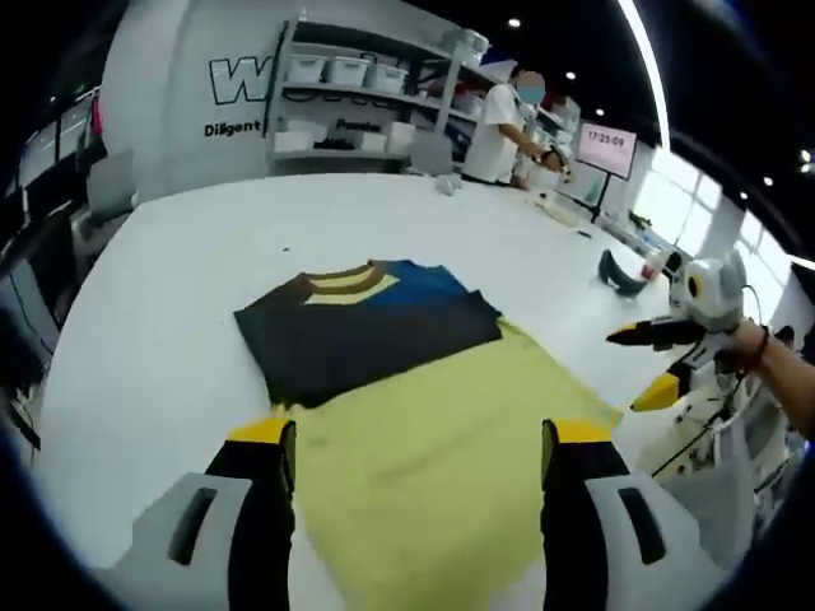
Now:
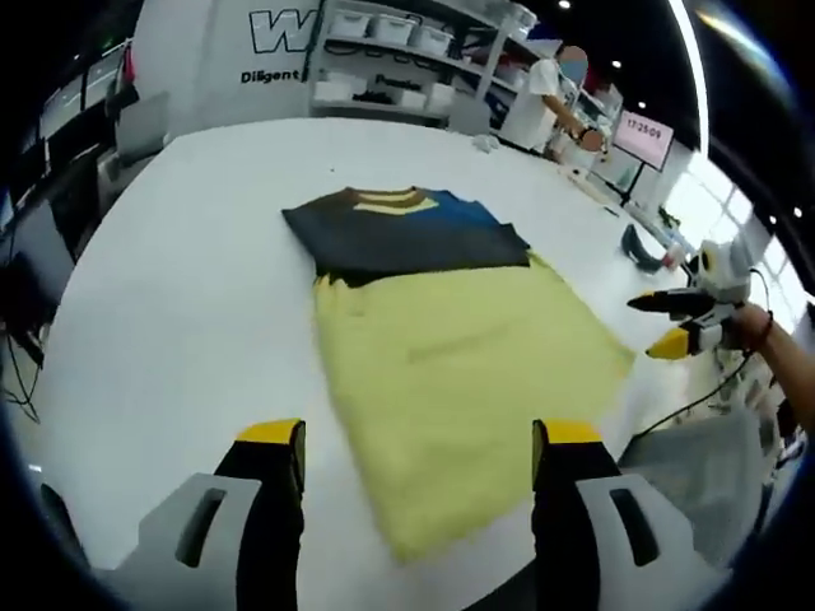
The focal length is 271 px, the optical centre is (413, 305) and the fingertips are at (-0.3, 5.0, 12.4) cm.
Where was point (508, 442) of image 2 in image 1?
[487, 542]
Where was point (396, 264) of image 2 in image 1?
[354, 374]
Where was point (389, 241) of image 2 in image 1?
[345, 343]
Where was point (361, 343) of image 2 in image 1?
[326, 476]
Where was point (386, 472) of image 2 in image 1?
[366, 588]
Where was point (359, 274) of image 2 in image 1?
[315, 395]
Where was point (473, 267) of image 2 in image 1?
[439, 358]
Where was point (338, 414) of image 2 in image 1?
[313, 543]
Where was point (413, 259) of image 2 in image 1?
[373, 362]
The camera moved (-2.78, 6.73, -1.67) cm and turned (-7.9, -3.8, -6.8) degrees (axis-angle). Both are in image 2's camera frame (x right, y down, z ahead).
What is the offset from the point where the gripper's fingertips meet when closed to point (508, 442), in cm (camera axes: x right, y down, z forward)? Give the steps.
Match in image 1: (487, 542)
Lens distortion: too large to triangulate
Depth ~ 18.2 cm
Right of the camera ~ 7.4 cm
Down from the camera ~ 10.6 cm
From the fingertips = (right, down, depth) - fingertips = (7.4, 10.6, 18.2) - (-0.3, 5.0, 12.4) = (7.7, 5.6, 5.8) cm
If I closed now, would that point be between the fingertips? no
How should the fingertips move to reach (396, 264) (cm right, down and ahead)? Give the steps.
Match in image 1: (354, 374)
Lens distortion: small
With the camera's turn undone = (354, 374) rotated by (7.9, 3.8, 6.8) degrees = (368, 329)
Disparity in y = 329 - 264 = 65 px
Pixels from centre = 329 - 305 = 24 px
Depth = (focal length * move down - pixels from centre * move ahead) / disparity = (271 * 6.73 - 24 * (-1.67)) / 65 = (1823.83 - (-40.08)) / 65 = 1863.91 / 65 = 28.7 cm
Right of the camera = (x - centre x) * depth / focal length = (396 - 413) * 28.7 / 271 = -1.8 cm
Down from the camera = (y - centre y) * depth / focal length = (264 - 305) * 28.7 / 271 = -4.3 cm
From the fingertips = (right, down, depth) - fingertips = (-1.8, -4.3, 28.7) - (-0.3, 5.0, 12.4) = (-1.5, -9.3, 16.3) cm
If I closed now, would that point be between the fingertips? no
